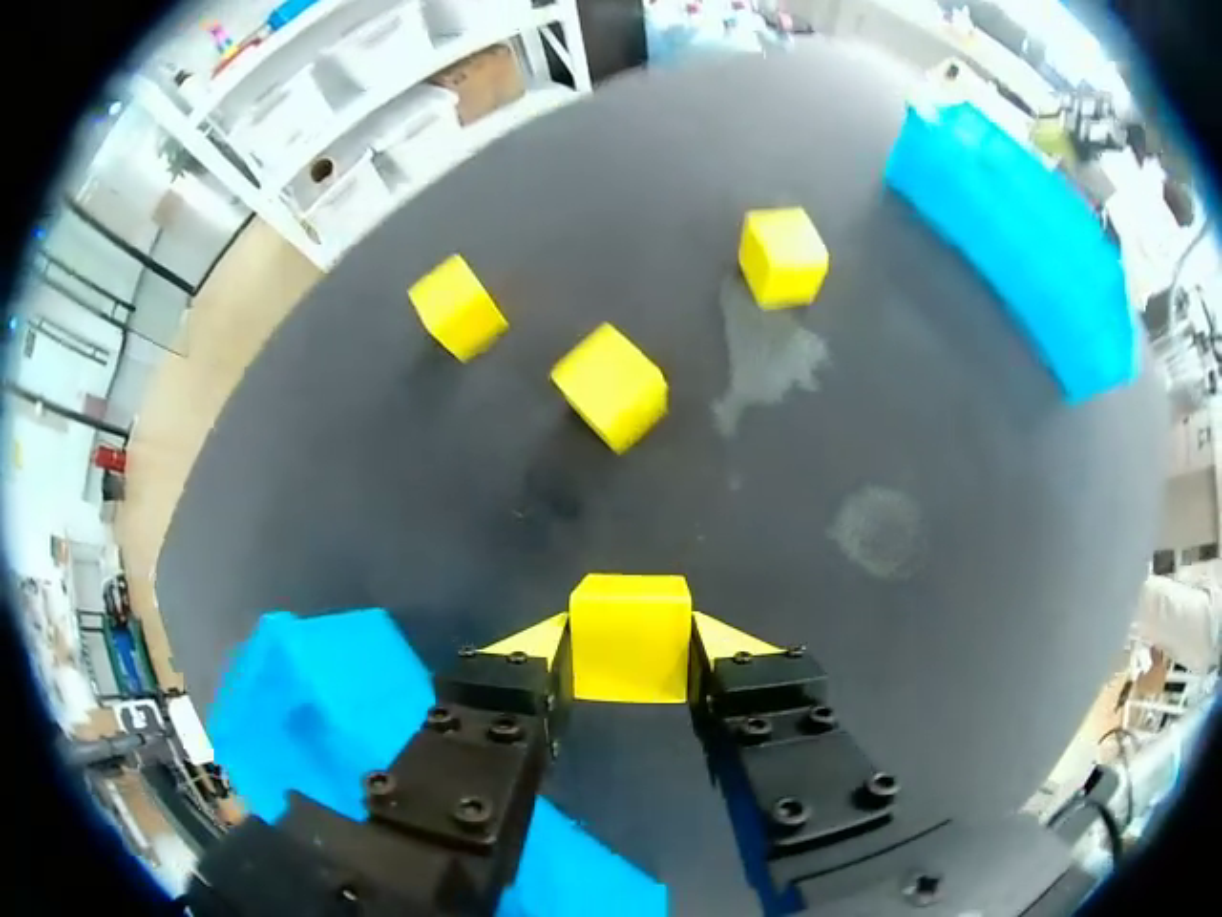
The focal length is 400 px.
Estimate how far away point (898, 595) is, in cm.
15.1
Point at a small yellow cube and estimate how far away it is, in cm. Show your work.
Position in the image: (608, 381)
Endpoints: (582, 415), (644, 358)
Size in the image = √((644 - 582)² + (415 - 358)²) = 84 px
True size ≈ 3.1 cm
Depth = focal length · true size / size in the image = 400 · 3.1 / 84 = 14.8 cm
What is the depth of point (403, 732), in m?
0.110
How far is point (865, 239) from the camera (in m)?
0.181
